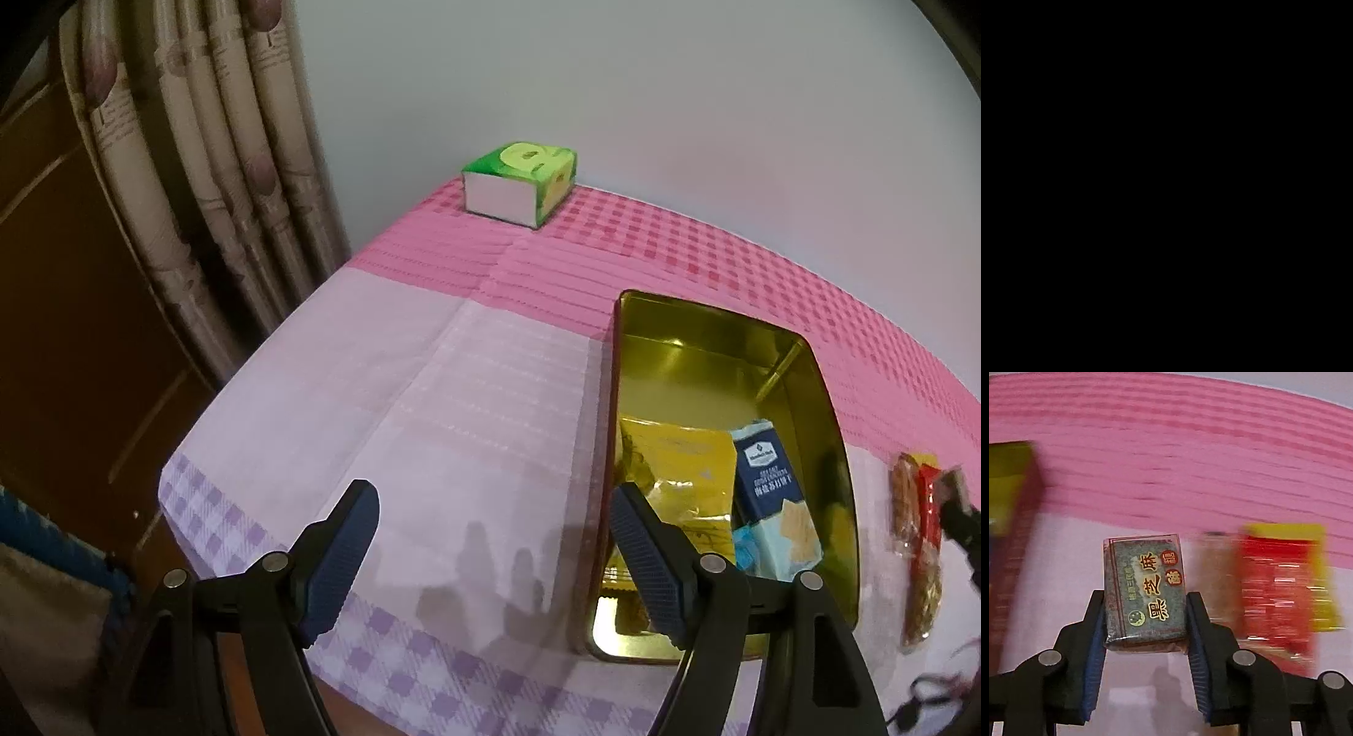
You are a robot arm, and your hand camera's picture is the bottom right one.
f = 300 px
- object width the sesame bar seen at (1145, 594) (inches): 1
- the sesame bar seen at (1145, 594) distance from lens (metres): 0.11
